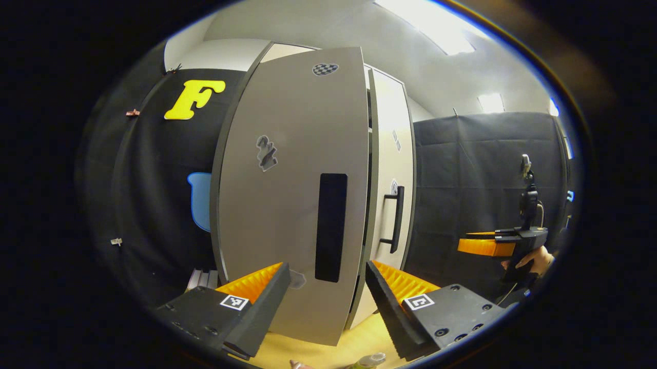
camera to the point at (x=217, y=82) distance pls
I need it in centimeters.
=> The depth is 58.8 cm.
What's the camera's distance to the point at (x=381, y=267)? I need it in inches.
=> Somewhere near 4.6 in.
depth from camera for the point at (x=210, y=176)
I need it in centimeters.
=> The depth is 62.7 cm.
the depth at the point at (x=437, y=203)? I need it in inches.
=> The camera is 42.8 in from the point at (x=437, y=203).
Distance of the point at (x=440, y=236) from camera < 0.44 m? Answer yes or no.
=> no
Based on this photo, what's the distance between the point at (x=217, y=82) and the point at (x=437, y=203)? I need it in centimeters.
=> About 178.0 cm.
